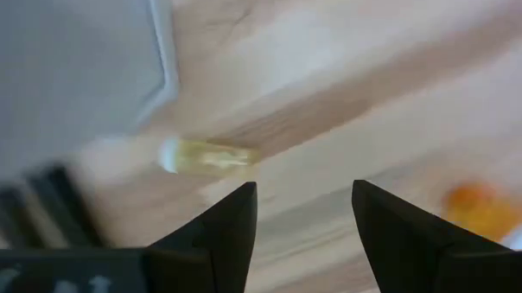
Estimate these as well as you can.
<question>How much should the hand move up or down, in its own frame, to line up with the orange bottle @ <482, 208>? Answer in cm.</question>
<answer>It's 6 centimeters down in the gripper's frame.</answer>
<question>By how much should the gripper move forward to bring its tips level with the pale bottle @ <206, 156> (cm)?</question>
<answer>Something like 11 centimeters.</answer>
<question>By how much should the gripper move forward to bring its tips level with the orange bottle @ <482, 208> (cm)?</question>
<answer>Something like 8 centimeters.</answer>
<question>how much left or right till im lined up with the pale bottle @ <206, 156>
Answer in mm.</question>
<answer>Probably 68 millimeters left.</answer>
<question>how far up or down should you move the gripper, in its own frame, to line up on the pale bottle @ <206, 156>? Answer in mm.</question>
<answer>Move 30 millimeters down.</answer>
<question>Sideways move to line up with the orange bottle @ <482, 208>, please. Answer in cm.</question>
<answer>About 14 centimeters right.</answer>
